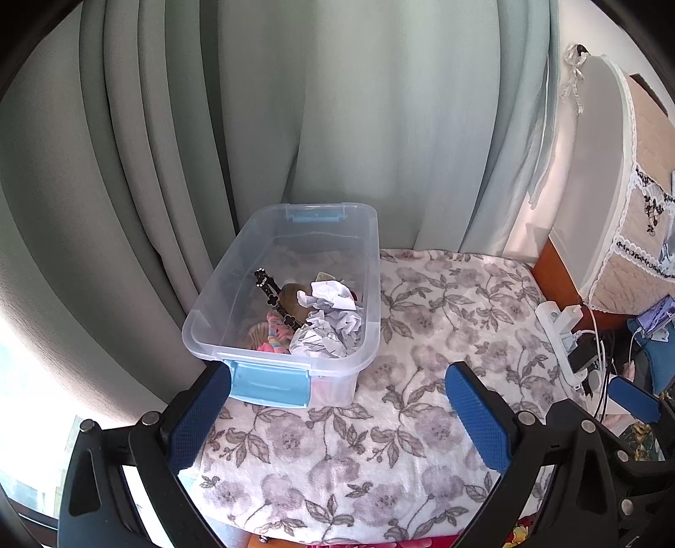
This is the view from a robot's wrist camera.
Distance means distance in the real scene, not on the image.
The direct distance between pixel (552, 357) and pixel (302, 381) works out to 439 millimeters.
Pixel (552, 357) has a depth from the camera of 334 millimeters.
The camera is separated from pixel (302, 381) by 219 millimeters.
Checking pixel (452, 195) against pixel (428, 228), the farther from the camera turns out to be pixel (428, 228).
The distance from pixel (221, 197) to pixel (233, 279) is 189 millimeters.
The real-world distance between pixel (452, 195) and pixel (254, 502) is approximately 564 millimeters.
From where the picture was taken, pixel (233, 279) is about 351 millimeters away.
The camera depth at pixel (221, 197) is 430 millimeters.
